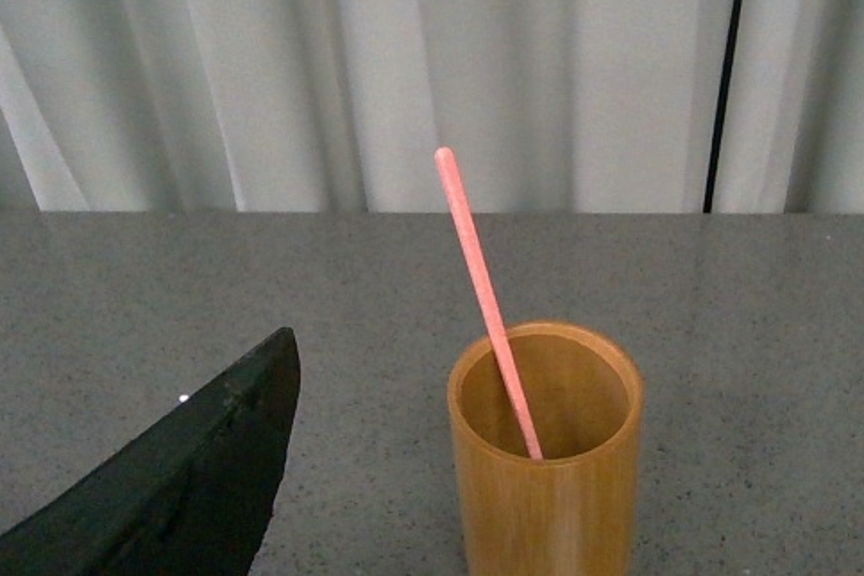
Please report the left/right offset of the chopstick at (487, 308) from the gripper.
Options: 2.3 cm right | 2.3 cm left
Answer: 2.3 cm left
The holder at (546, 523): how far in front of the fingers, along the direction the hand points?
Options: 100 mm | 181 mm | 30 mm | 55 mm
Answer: 100 mm
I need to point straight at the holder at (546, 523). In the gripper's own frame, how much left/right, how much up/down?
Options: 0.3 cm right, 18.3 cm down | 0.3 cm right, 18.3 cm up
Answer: 0.3 cm right, 18.3 cm down
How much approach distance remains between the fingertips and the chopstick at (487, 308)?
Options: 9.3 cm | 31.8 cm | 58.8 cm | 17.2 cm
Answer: 17.2 cm
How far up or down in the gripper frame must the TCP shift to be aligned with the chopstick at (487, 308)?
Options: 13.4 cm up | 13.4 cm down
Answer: 13.4 cm down
